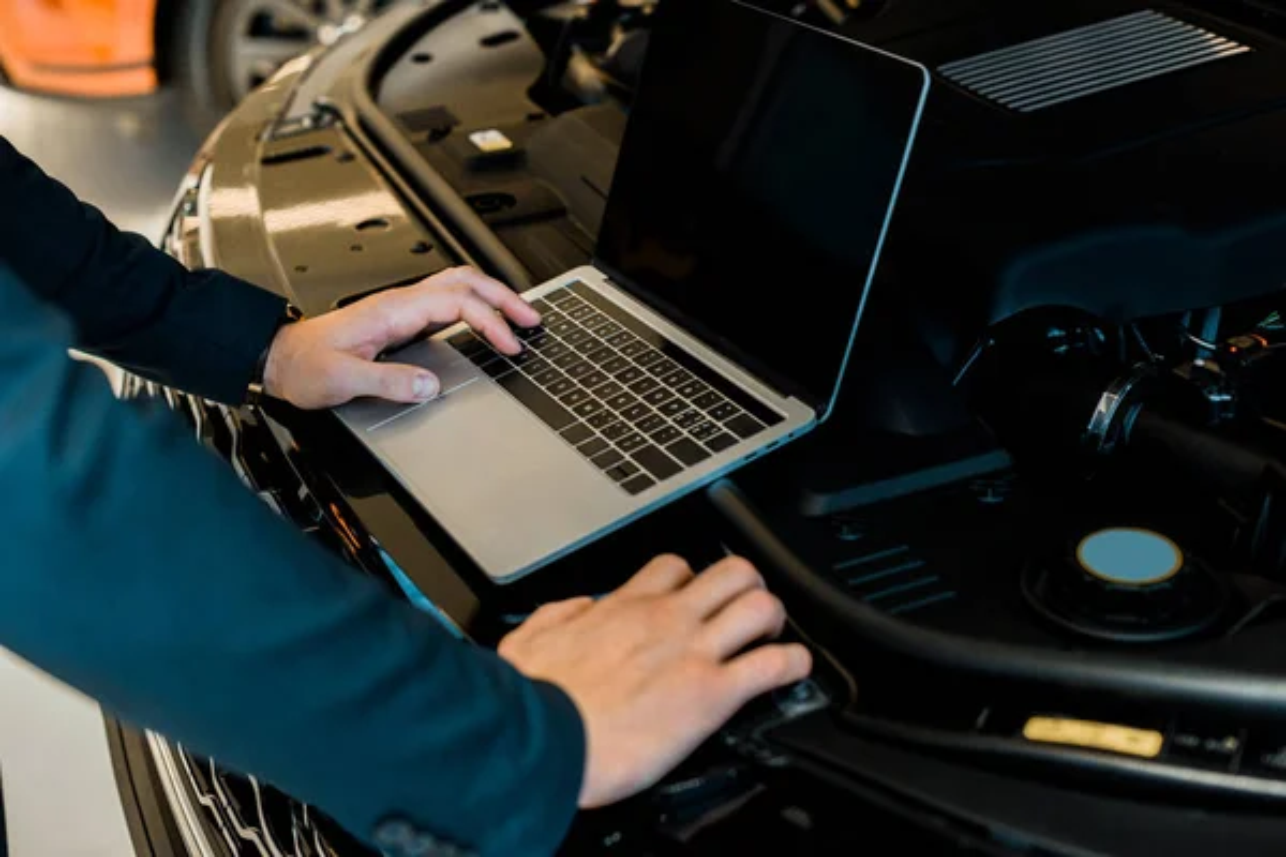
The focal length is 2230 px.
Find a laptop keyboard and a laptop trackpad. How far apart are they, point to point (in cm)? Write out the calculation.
Laptop keyboard: at (618, 391), depth ~ 132.8 cm
Laptop trackpad: at (414, 356), depth ~ 140.7 cm
Offset across the image ~ 13.1 cm
Depth offset = 140.7 - 132.8 = 7.9 cm
Total distance = sqrt(offset across the image**2 + depth offset**2) = sqrt(13.1**2 + 7.9**2) = 15.3 cm
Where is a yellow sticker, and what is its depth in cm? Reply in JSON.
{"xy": [1096, 735], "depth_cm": 107.1}
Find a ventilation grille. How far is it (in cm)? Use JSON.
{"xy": [1089, 61], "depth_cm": 148.5}
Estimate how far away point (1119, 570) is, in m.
1.12
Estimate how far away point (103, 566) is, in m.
0.99
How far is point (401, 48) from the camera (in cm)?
195.9
